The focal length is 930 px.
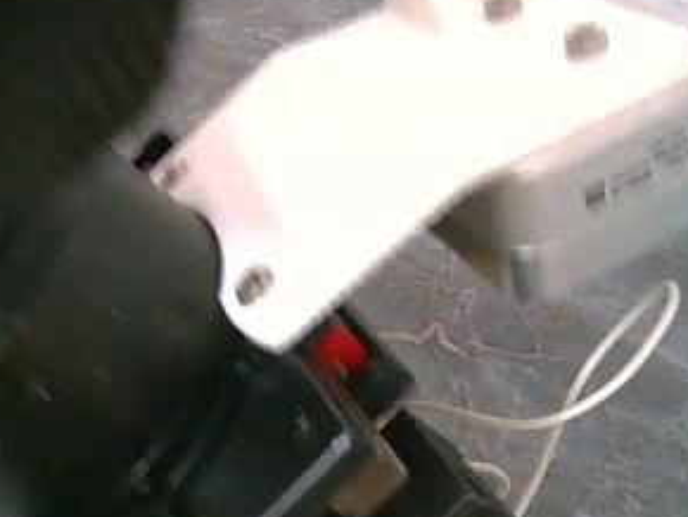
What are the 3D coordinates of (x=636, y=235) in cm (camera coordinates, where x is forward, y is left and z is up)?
(13.8, -4.1, 0.3)

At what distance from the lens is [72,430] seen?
113 mm

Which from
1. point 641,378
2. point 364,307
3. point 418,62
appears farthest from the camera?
point 364,307

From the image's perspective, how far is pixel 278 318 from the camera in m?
0.121

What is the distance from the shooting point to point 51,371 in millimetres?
108

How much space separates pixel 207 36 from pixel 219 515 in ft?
0.886

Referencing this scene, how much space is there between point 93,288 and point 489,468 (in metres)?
0.162

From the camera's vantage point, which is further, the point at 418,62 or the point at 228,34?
the point at 228,34

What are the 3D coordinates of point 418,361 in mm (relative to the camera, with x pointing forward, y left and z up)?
(270, -21, -30)

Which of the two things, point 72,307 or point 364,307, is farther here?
point 364,307

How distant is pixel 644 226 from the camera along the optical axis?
0.137m

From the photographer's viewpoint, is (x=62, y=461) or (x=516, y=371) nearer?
(x=62, y=461)

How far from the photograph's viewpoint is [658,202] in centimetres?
13.5

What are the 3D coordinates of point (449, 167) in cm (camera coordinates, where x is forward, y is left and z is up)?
(12.3, -1.3, 1.2)

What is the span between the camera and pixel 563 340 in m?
0.267

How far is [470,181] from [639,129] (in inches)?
0.92

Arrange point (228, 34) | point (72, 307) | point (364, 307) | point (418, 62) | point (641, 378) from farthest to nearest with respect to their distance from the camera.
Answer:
point (228, 34), point (364, 307), point (641, 378), point (418, 62), point (72, 307)

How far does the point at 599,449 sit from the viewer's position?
24.8 cm

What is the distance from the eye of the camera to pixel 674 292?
10.59 inches

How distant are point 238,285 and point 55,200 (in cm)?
3.0

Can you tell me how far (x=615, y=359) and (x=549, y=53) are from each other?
0.151 m

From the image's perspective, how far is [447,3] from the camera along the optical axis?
0.136 metres
